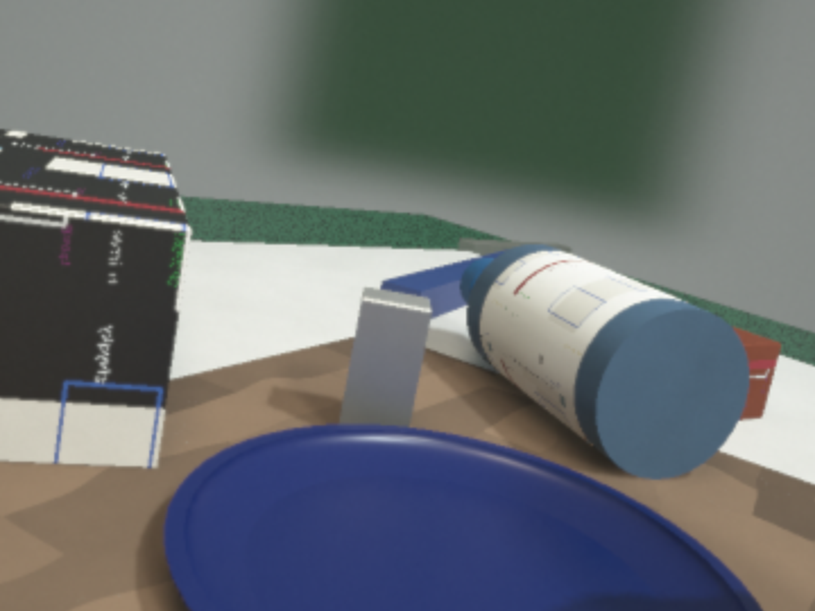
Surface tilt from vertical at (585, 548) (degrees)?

89 deg.

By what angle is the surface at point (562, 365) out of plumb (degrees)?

0 deg.

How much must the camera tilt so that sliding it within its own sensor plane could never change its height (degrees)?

77 deg.

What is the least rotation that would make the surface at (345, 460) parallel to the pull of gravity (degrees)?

70 deg.

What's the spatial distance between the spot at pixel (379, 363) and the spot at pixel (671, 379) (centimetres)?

10.8 centimetres.

